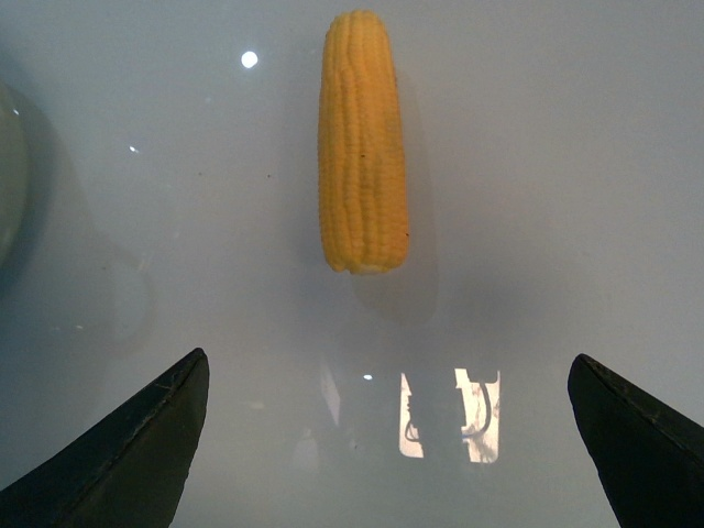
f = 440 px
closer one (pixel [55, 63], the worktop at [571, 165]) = the worktop at [571, 165]
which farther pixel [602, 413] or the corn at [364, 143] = the corn at [364, 143]
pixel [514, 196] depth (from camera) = 272 millimetres
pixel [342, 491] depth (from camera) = 269 millimetres
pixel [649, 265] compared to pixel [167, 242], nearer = pixel [649, 265]
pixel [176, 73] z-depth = 313 millimetres
